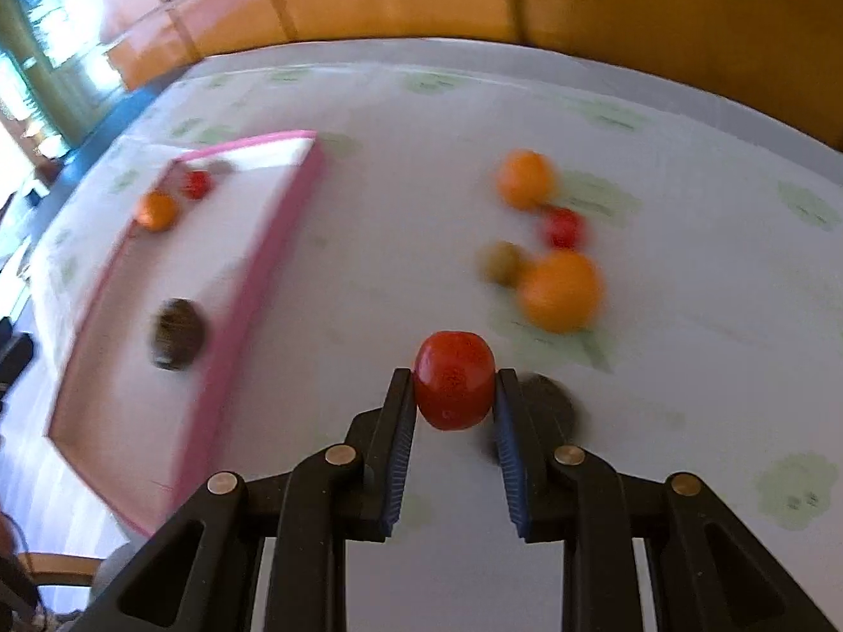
After mirroring the image horizontally, which of the two has the smaller x coordinate, the red tomato @ [453, 375] or the small red fruit @ [197, 182]?
The red tomato.
If the small red fruit @ [197, 182] should be pushed away from the red tomato @ [453, 375], do the fingers go on its left or right side in the camera image?
Right.
After a quarter turn to the right, which edge would the small orange @ [562, 286] be closer to, the bottom or top?
Bottom.
